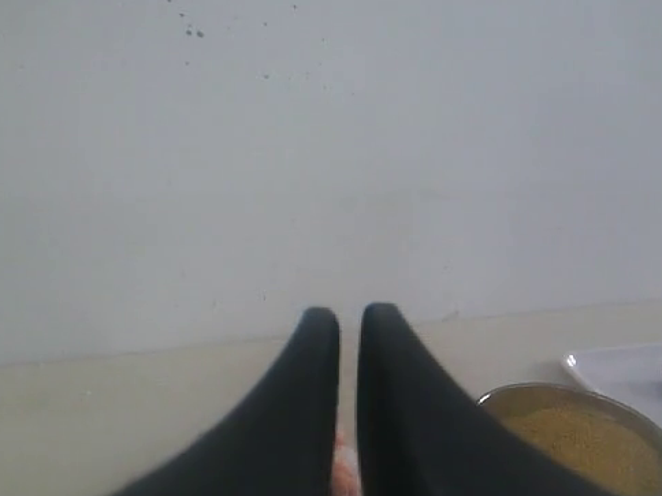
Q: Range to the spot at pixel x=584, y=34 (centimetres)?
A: 69.8 centimetres.
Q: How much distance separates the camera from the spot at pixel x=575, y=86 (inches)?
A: 28.3 inches.
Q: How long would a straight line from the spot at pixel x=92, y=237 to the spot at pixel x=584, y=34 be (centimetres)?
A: 54.4 centimetres.
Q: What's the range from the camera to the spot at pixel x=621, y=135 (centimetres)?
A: 75.8 centimetres.
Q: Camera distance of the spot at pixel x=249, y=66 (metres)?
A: 0.631 metres.
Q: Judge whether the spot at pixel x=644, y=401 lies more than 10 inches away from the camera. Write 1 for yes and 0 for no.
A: 1
